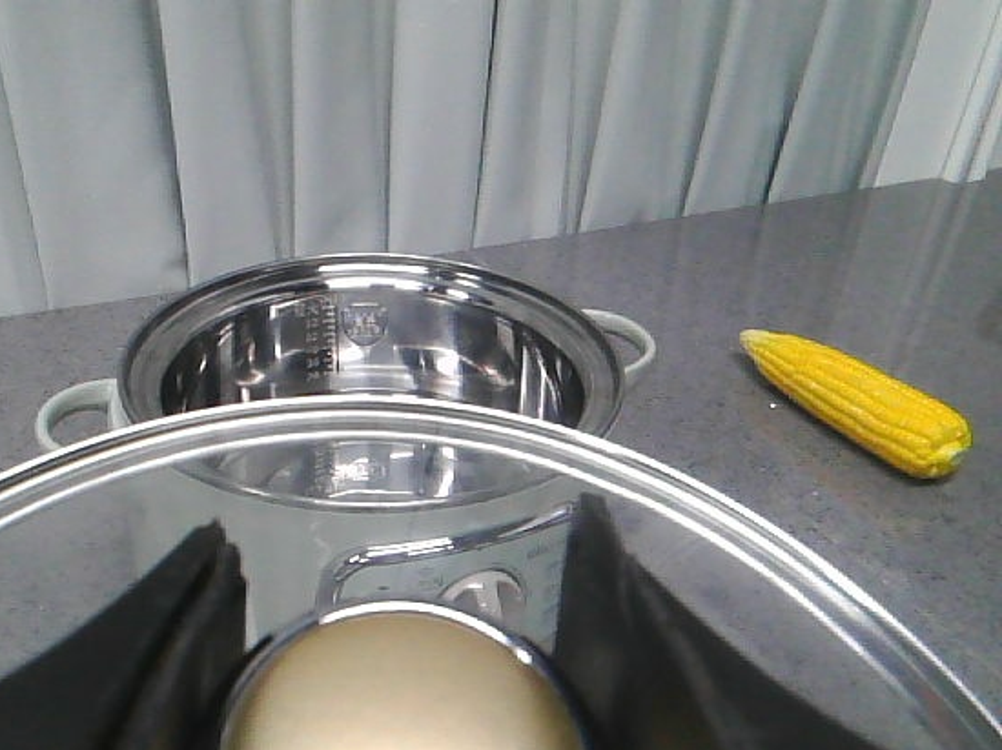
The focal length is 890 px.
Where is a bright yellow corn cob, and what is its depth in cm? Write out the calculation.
Pixel: (879, 410)
Edges: (741, 333), (960, 458)
Apparent size = sqrt((960 - 741)^2 + (458 - 333)^2) = 252 px
Physical size: about 18.1 cm
Depth = focal length * physical size / apparent size = 890 * 18.1 / 252 = 63.9 cm
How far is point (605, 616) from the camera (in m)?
0.107
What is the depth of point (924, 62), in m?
1.013
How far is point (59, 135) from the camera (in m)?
0.670
